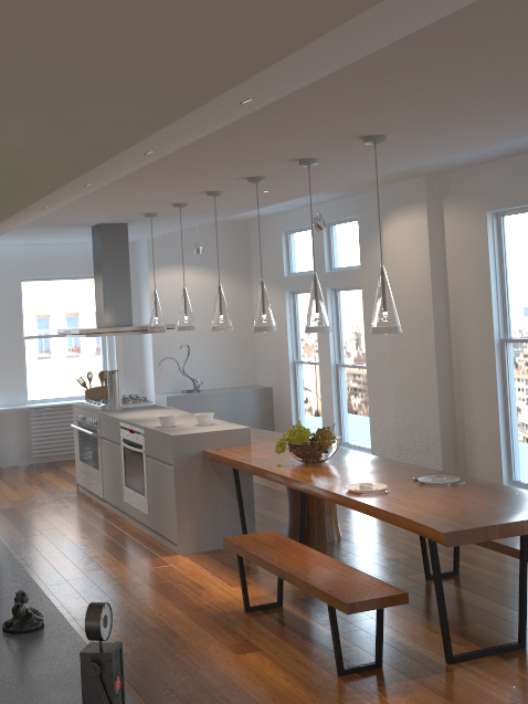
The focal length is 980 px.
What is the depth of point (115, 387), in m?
8.632
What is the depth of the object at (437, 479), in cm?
529.6
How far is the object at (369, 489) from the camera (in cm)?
518.8
